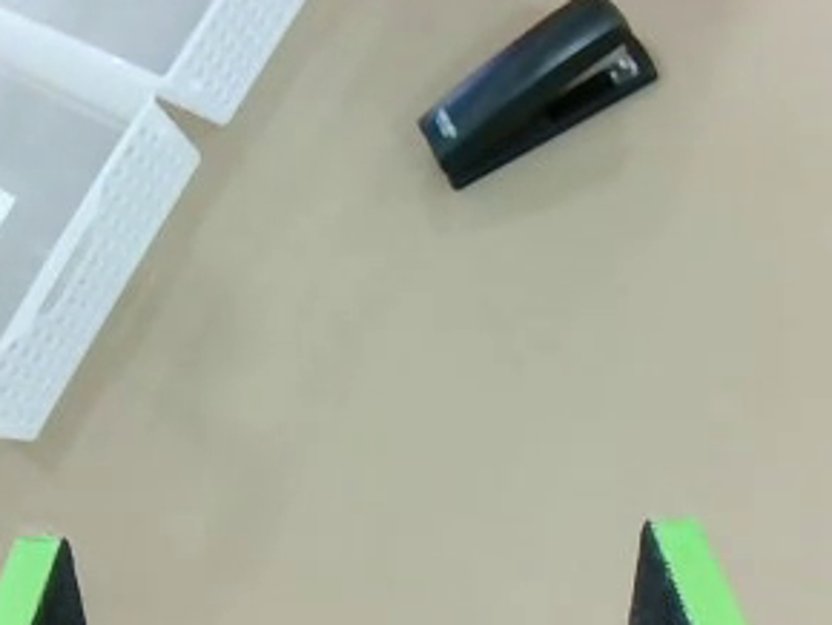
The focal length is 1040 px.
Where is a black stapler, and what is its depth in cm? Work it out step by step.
Pixel: (575, 64)
Endpoints: (432, 148), (629, 30)
Span in the image = √((629 - 432)² + (148 - 30)²) = 230 px
Real span ≈ 11.0 cm
Depth = focal length · real span / span in the image = 1040 · 11.0 / 230 = 49.7 cm
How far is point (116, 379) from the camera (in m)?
0.568
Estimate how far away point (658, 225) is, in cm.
48.0
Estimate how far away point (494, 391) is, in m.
0.484
